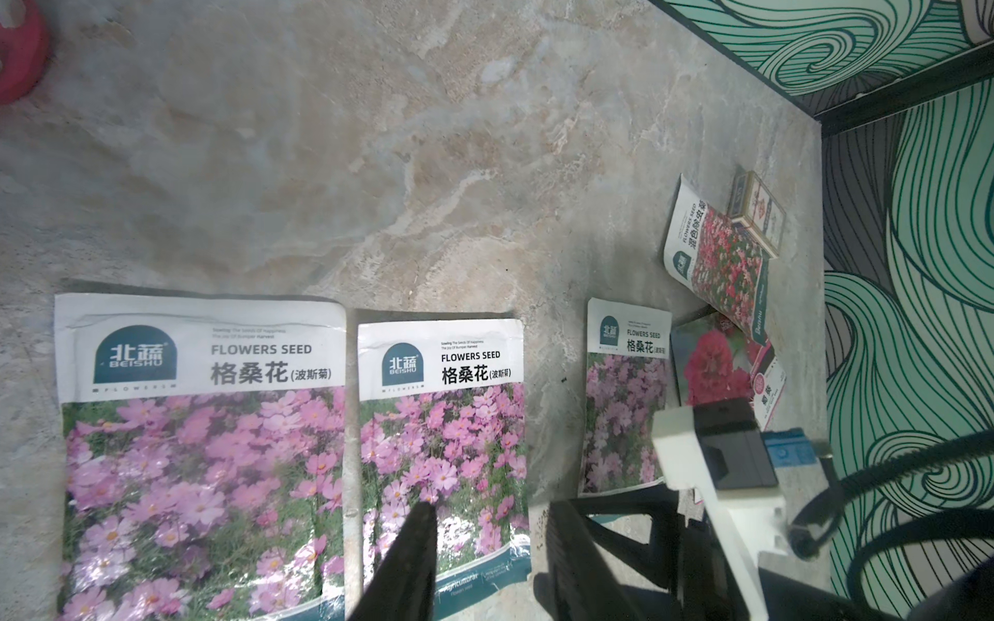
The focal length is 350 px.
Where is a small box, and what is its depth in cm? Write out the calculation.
Location: (757, 212)
Edge pixels: (733, 183), (780, 244)
Size in pixels = √((780 − 733)² + (244 − 183)²) = 77 px
True size ≈ 9.4 cm
Depth = focal length × true size ÷ size in pixels = 350 × 9.4 ÷ 77 = 42.7 cm
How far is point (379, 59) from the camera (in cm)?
21.5
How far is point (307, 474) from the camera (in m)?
0.18
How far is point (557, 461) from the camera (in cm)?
27.0
